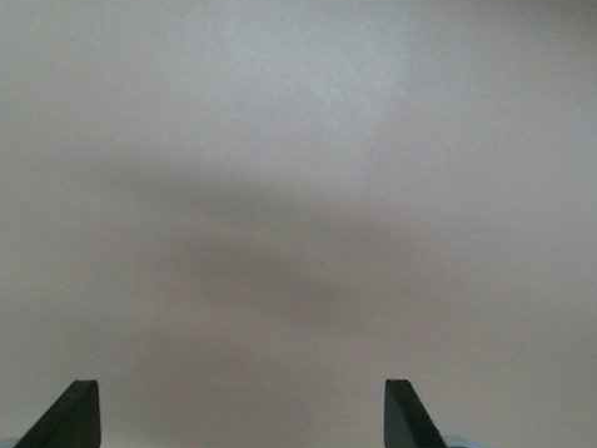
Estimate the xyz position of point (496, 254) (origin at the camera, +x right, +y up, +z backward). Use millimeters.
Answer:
(220, -34, -553)

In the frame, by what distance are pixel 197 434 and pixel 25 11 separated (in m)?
0.52

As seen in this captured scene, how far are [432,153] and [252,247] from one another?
0.730ft

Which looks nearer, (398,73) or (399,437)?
(399,437)

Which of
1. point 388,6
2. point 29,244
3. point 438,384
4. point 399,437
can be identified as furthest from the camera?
point 438,384

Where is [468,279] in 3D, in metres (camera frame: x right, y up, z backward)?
(0.191, -0.062, -0.558)

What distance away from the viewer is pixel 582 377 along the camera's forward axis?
1.918 feet

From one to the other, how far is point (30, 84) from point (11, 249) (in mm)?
190

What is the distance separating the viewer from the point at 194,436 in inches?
23.38

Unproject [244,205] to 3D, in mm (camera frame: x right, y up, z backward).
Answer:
(-60, 20, -537)

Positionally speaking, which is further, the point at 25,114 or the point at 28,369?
the point at 28,369

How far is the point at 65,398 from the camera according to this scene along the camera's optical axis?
0.441ft

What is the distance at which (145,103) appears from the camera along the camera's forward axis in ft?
1.68

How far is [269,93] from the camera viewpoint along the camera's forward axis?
512 millimetres

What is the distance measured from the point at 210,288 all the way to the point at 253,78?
0.786 feet

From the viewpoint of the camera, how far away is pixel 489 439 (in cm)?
59.9

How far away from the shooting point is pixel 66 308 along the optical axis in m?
0.56

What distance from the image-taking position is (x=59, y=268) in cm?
54.9

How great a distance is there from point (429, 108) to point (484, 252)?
172 millimetres

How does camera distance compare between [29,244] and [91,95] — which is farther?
[29,244]

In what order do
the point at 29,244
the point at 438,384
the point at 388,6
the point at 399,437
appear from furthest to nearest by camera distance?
the point at 438,384 > the point at 29,244 > the point at 388,6 > the point at 399,437

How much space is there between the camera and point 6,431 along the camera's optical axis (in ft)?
1.94

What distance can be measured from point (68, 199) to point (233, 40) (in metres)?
0.26
